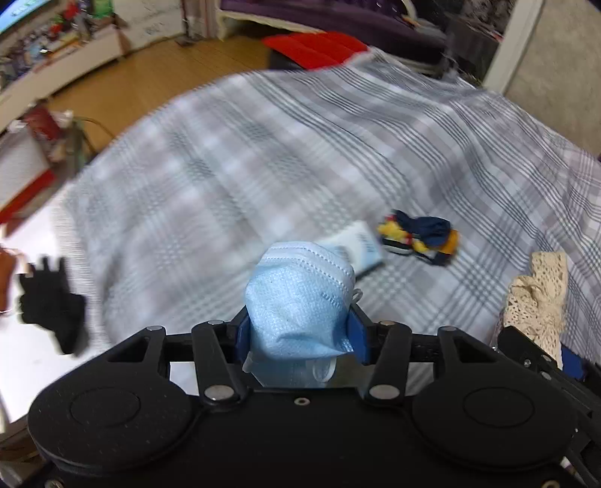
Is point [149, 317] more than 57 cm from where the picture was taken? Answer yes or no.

no

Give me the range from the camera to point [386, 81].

49.1 cm

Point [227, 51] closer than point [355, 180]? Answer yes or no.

no

